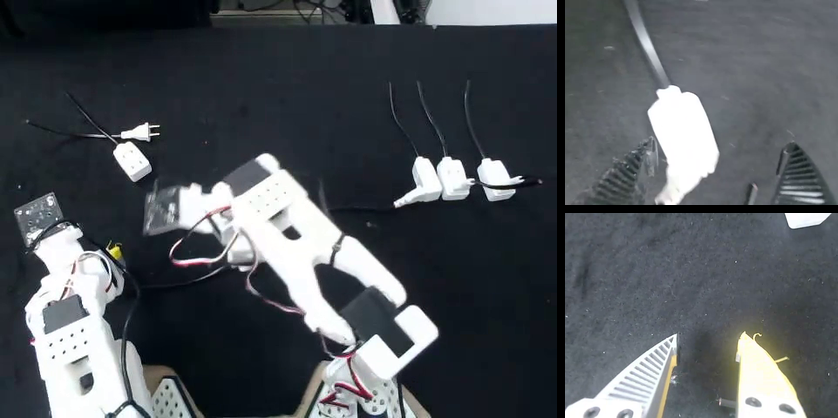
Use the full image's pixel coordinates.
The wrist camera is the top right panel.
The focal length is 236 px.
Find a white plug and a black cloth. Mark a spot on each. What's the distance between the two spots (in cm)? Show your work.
White plug: pixel (682, 140), depth ≈ 16.9 cm
Black cloth: pixel (762, 54), depth ≈ 14.3 cm
Gap in the image plane ≈ 7.3 cm
Depth gap = 16.9 - 14.3 = 2.6 cm
Total distance = sqrt(gap in the image plane^2 + depth gap^2) = sqrt(7.3^2 + 2.6^2) = 7.7 cm
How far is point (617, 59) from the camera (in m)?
0.146
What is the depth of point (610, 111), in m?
0.161
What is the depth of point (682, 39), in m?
0.140
